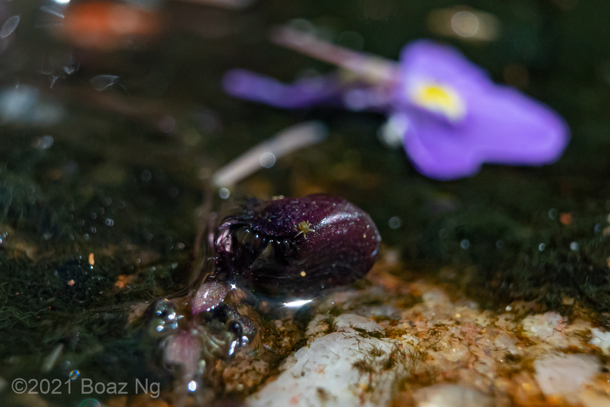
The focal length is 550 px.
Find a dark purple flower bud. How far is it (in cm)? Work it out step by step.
Position in the image: (296, 245)
Edge pixels: (217, 253), (381, 238)
Size in the image = sqrt((381 - 217)**2 + (253 - 238)**2) = 165 px
Physical size ~ 1.3 cm
Depth = focal length * physical size / size in the image = 550 * 1.3 / 165 = 4.3 cm
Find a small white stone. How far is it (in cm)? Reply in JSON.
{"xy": [564, 372], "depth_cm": 3.8}
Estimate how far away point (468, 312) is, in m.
0.043
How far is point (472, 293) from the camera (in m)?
0.045
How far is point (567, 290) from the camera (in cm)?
4.4
